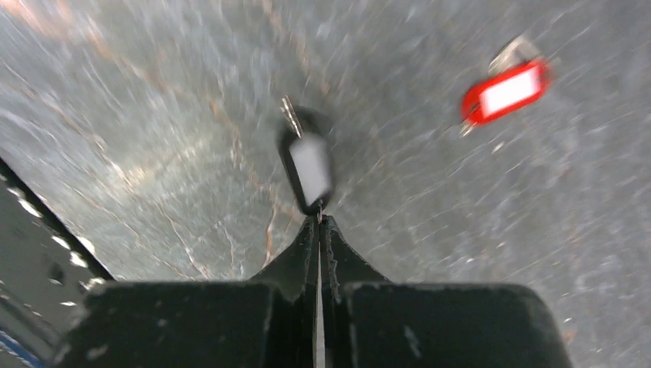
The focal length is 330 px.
Q: Guess the length of the red-headed key at (516, 87). Reply in plain English.
A: I make the red-headed key at (516, 87) about 53 mm.
Q: How far is the red-headed key at (516, 87) from where the picture was taken? Reply in plain English.
A: Around 171 mm.
